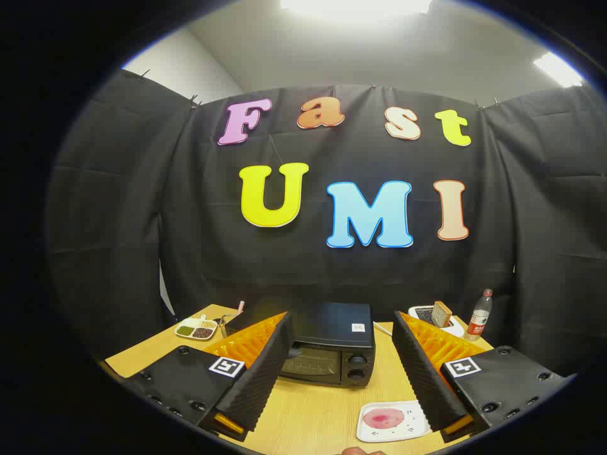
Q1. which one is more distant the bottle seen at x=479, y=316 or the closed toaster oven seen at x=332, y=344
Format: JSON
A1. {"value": "bottle"}

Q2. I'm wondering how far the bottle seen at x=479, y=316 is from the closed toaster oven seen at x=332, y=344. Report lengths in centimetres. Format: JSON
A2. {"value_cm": 52.5}

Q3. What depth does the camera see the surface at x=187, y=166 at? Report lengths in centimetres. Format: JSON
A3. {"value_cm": 92.2}

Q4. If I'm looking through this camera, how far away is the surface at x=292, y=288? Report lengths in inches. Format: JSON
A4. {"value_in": 32.4}

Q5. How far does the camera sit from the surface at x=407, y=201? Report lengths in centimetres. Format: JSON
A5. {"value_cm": 74.5}

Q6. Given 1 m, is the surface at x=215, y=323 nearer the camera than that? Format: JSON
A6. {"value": true}

